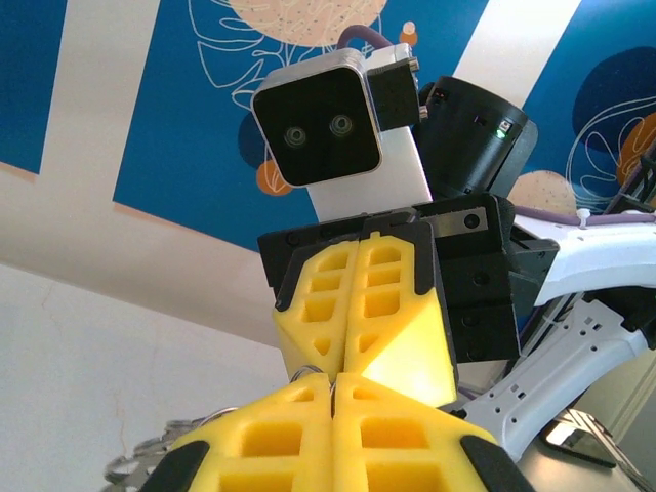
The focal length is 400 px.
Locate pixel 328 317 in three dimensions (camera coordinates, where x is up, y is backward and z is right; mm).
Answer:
(-22, -121, 0)

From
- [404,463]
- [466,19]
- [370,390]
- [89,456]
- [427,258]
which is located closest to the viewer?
[404,463]

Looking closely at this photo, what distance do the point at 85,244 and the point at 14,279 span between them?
111 millimetres

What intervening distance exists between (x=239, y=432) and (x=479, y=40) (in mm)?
652

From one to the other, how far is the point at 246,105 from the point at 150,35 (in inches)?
6.17

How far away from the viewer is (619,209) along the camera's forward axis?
674mm

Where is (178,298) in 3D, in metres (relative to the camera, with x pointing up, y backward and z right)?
(-0.094, -0.711, -0.265)

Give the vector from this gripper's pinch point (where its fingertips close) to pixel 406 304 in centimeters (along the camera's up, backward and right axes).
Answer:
(1.9, -1.6, 1.9)

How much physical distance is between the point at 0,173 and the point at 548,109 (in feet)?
2.80

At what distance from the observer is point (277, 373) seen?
0.63 metres

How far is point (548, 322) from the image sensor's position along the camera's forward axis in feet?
2.40

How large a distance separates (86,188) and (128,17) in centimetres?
26.0

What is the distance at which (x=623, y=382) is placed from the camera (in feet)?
6.26

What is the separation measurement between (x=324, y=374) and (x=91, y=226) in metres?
0.69

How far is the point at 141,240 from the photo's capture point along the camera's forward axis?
66.7 centimetres

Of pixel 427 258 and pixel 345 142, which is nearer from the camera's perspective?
pixel 427 258

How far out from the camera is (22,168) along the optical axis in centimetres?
61.2

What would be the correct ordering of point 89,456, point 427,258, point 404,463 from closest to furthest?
point 404,463 → point 427,258 → point 89,456

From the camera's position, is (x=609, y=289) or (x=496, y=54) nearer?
(x=609, y=289)

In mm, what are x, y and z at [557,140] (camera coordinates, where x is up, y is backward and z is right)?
(168, -643, 367)

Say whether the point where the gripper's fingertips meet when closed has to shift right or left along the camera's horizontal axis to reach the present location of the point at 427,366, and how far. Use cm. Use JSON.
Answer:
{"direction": "right", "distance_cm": 2.5}

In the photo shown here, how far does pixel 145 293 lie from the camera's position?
2.306 feet

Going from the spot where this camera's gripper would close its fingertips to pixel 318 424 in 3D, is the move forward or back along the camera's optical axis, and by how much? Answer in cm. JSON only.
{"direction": "back", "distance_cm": 2.5}

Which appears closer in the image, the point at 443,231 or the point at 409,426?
the point at 409,426

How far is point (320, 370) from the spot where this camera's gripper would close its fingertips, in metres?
0.008

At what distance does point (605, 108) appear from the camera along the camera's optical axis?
62.6 centimetres

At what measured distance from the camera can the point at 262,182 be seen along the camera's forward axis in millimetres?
643
